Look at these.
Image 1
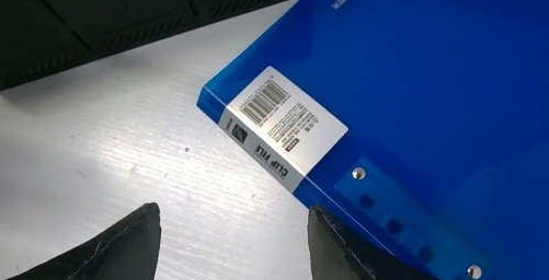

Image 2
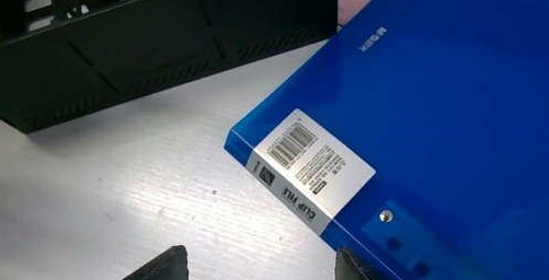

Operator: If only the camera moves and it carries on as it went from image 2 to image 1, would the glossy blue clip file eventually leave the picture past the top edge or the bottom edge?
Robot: The top edge
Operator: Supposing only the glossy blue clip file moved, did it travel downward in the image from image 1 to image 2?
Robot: Yes
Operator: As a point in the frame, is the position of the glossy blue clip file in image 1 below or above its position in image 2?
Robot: Above
